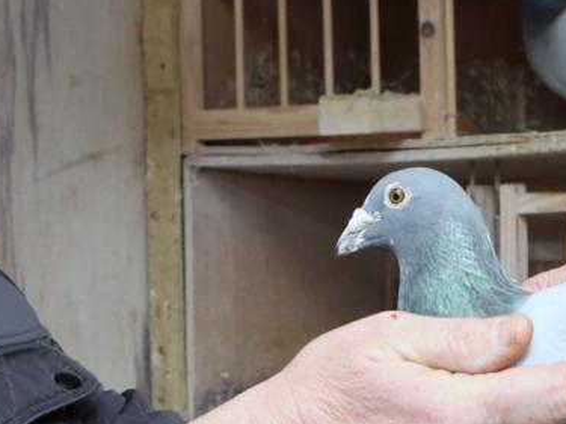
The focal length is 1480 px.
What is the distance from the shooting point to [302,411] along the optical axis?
0.83 metres

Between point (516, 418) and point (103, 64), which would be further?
point (103, 64)

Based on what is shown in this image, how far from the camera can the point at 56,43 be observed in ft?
6.72

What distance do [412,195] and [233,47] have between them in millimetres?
1416

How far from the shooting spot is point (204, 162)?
2.23 m

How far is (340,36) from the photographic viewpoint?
2738 mm

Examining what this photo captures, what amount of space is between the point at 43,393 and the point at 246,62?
4.29 ft

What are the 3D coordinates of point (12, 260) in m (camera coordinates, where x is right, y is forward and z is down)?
(-0.36, 1.95, 0.06)

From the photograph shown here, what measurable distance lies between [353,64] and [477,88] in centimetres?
23

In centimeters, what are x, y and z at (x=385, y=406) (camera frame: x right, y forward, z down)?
(5, 80, 10)

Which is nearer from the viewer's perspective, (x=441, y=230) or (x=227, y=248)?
(x=441, y=230)

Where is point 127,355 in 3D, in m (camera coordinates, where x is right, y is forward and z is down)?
(-0.23, 2.19, 0.21)

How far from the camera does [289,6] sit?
2.54 meters

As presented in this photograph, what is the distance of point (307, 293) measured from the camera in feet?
8.38

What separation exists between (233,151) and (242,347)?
341 millimetres

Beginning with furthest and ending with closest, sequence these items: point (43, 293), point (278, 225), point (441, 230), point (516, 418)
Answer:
point (278, 225) → point (43, 293) → point (441, 230) → point (516, 418)

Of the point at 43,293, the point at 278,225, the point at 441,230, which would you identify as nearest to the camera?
the point at 441,230

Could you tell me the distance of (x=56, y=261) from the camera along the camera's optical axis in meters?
2.04

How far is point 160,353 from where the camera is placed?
7.35ft

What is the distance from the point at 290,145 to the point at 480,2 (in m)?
0.70

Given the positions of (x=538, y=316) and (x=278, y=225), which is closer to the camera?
(x=538, y=316)

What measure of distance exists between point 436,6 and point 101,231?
570 mm

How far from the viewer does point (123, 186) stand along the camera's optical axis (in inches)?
86.2
